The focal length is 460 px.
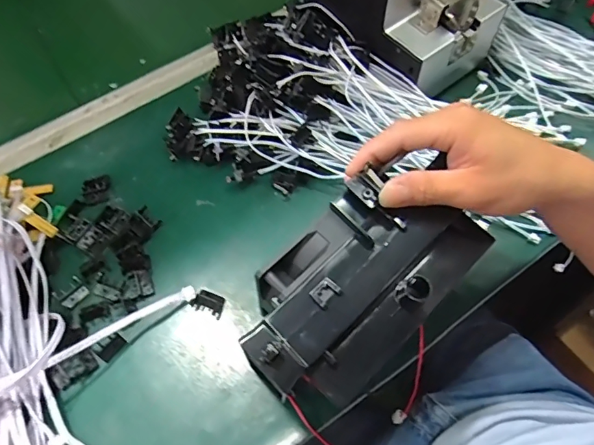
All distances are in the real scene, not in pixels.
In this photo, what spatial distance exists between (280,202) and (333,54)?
6.34 inches

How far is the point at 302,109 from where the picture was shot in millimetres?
475

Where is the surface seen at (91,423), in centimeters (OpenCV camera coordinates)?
(-16.9, 16.5, 37.5)

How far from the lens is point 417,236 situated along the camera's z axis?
11.82 inches

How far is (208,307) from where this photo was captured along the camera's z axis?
1.360 ft

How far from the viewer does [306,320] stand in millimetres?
272

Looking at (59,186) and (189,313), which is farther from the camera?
(59,186)

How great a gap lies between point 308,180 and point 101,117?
0.257 meters

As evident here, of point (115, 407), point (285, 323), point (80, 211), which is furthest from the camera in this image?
point (80, 211)

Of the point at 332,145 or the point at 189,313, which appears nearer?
the point at 189,313

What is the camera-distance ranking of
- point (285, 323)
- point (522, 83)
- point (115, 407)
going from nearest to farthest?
point (285, 323)
point (115, 407)
point (522, 83)

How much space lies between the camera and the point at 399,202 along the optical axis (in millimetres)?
289

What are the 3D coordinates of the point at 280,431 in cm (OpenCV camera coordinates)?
(-1.3, 17.1, 37.6)

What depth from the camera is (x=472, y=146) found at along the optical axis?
0.276 meters

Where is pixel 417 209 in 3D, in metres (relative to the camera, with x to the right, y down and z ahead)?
(0.078, -0.009, 0.299)

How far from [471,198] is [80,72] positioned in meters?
0.504

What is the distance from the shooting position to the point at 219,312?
16.31 inches

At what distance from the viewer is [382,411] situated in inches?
20.25

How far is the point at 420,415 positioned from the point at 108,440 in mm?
319

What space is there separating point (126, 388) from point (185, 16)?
34.66 inches

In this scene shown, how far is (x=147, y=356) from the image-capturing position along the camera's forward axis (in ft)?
1.309

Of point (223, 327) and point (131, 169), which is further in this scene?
point (131, 169)

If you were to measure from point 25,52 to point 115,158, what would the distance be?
0.795 ft
